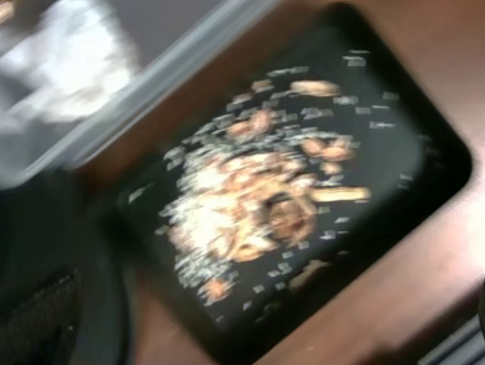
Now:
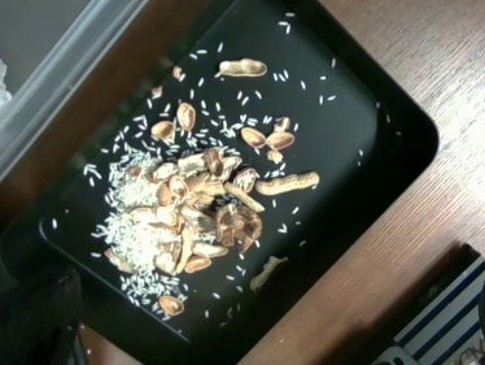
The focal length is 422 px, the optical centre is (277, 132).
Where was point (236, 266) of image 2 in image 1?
[279, 265]
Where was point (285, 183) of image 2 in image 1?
[333, 193]
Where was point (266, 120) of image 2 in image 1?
[323, 135]
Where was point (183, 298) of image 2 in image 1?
[227, 286]
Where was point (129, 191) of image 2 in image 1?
[199, 178]
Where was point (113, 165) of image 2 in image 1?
[189, 155]
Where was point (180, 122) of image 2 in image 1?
[251, 127]
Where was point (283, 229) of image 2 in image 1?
[326, 236]
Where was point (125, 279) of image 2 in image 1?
[179, 260]
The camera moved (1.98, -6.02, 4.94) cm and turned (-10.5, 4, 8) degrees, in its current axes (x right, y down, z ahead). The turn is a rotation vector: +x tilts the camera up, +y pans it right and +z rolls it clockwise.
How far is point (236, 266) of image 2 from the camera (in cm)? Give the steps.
Same point in image 1: (279, 265)
Lens distortion: small
With the camera's turn undone = (279, 265) rotated by (10.5, -4, -8) degrees = (263, 185)
Shift in y = 185 − 266 = -81 px
Pixels from centre = 185 − 132 = 53 px
Depth = (focal length × move down − pixels from centre × move ahead) / shift = (422 × (-6.02) − 53 × 4.94) / (-81) = (-2540.44 − 261.82) / (-81) = -2802.26 / (-81) = 34.6 cm
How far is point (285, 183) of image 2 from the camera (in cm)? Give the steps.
Same point in image 1: (333, 193)
Lens distortion: small
With the camera's turn undone = (333, 193) rotated by (10.5, -4, -8) degrees = (305, 109)
Shift in y = 109 − 183 = -74 px
Pixels from centre = 109 − 132 = -23 px
Depth = (focal length × move down − pixels from centre × move ahead) / shift = (422 × (-6.02) − (-23) × 4.94) / (-74) = (-2540.44 − (-113.62)) / (-74) = -2426.82 / (-74) = 32.8 cm
